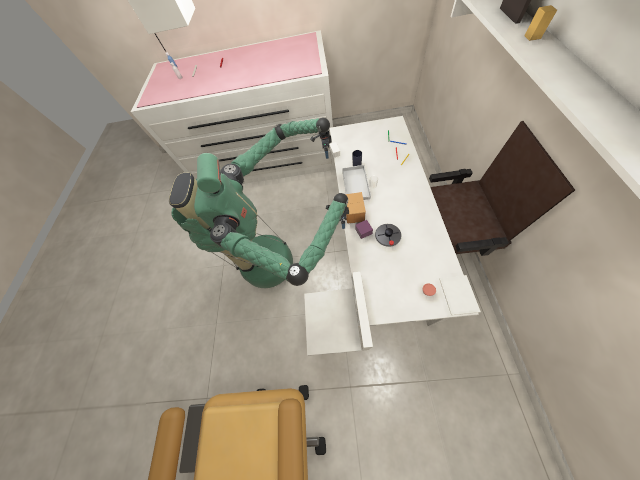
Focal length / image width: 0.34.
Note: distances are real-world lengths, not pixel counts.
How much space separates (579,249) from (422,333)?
3.825 feet

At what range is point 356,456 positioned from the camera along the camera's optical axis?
5.501ft

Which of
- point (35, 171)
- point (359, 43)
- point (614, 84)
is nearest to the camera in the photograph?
point (614, 84)

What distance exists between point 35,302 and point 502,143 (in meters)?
4.780

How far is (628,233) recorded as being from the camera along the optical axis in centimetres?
101.4

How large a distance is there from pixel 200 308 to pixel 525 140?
9.598ft

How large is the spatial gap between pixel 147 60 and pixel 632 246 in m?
4.041

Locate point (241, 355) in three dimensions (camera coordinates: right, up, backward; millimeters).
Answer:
(-699, -1028, -2086)

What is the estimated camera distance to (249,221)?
1.616m

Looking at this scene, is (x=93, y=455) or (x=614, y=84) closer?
(x=614, y=84)

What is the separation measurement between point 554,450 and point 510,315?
84.6cm

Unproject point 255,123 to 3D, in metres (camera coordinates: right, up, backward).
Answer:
(-0.634, 1.145, -2.305)

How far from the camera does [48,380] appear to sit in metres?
2.204

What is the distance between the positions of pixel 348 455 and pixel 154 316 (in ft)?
7.008

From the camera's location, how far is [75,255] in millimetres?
2852

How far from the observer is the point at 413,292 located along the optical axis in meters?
1.428

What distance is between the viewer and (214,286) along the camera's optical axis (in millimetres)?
2427

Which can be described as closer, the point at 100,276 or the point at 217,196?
the point at 217,196

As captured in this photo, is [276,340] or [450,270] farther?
[276,340]

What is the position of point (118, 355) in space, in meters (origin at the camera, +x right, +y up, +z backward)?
(-1.914, -1.097, -2.227)

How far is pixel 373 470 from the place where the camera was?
1.632 m

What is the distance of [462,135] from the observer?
2143 millimetres

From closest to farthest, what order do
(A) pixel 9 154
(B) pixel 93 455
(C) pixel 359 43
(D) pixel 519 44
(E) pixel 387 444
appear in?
(D) pixel 519 44 < (E) pixel 387 444 < (B) pixel 93 455 < (C) pixel 359 43 < (A) pixel 9 154
